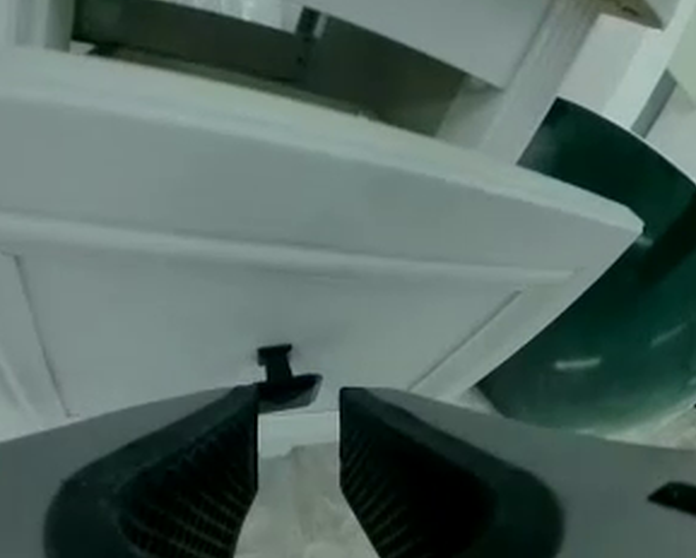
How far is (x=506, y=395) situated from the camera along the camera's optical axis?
90.8cm

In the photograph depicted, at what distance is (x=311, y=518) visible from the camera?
584 mm

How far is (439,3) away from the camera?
0.165 metres

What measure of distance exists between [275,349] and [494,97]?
22.1 centimetres

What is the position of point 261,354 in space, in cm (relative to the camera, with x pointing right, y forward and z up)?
(-3.4, 14.2, -3.1)

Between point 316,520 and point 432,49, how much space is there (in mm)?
686

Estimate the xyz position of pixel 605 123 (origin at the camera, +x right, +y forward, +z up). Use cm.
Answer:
(36.2, 42.8, 19.8)

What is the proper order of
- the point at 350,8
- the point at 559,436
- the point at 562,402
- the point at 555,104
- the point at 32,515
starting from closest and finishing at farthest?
the point at 32,515, the point at 559,436, the point at 350,8, the point at 555,104, the point at 562,402

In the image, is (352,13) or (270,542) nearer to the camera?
(352,13)

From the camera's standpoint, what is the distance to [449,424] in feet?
0.263

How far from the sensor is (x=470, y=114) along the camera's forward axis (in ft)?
0.816

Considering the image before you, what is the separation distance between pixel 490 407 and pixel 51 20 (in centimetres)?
109.1

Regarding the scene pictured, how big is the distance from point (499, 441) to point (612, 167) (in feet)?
1.693

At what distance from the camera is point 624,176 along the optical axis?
417mm

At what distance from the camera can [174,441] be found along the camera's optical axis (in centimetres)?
6.7

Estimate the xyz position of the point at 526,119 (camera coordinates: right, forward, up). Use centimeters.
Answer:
(13.4, 24.1, 11.2)

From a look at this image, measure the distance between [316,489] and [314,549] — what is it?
10.2cm

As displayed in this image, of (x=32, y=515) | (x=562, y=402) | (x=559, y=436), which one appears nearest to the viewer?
(x=32, y=515)

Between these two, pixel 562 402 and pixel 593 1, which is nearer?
pixel 593 1

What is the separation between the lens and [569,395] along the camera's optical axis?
0.773 metres

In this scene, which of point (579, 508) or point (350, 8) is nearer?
point (579, 508)

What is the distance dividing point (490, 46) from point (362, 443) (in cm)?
22.5

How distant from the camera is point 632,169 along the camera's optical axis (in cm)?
40.8
